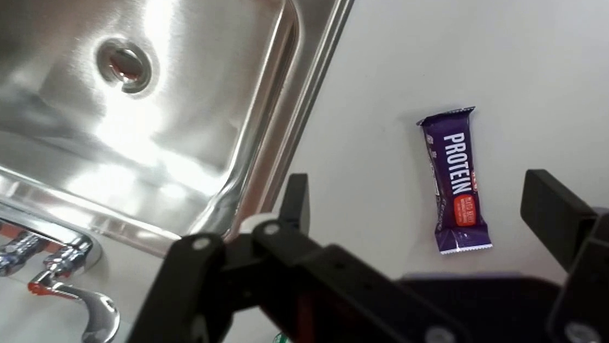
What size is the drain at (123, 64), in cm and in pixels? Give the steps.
True size ~ 7.0 cm
Endpoints: (98, 50), (149, 80)
Size in the image = sqrt((149 - 98)**2 + (80 - 50)**2) = 59 px
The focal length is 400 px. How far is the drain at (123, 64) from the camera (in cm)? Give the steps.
Depth = focal length * true size / size in the image = 400 * 7.0 / 59 = 47.5 cm
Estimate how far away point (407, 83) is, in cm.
34.6
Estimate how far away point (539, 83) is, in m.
0.335
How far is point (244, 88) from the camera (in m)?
0.463
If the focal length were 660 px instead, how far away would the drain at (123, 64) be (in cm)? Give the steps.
Depth = focal length * true size / size in the image = 660 * 7.0 / 59 = 78.3 cm
